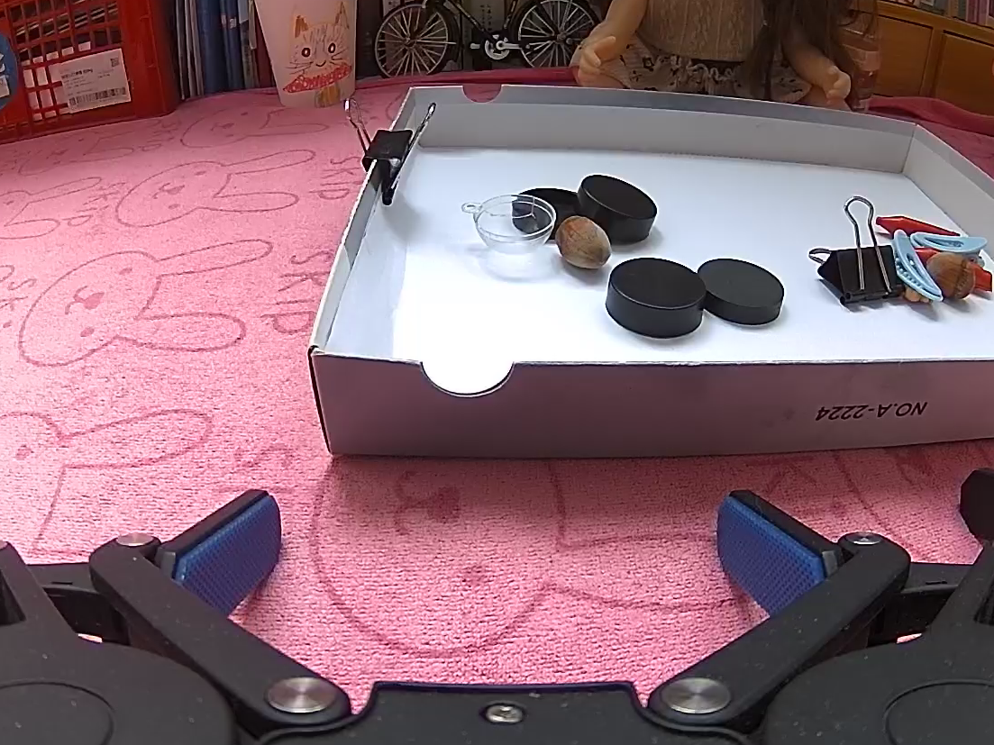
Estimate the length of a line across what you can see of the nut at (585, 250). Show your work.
Real size ≈ 2.2 cm
Endpoints: (574, 215), (592, 271)
Size in pixels = √((592 − 574)² + (271 − 215)²) = 59 px
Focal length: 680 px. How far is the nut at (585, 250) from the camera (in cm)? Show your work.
Depth = focal length × real size / size in pixels = 680 × 2.2 / 59 = 25.4 cm
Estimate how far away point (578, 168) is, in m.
0.333
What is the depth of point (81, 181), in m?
0.345
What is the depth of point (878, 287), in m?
0.240
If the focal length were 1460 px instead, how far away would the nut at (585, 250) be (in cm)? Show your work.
Depth = focal length × real size / size in pixels = 1460 × 2.2 / 59 = 54.4 cm
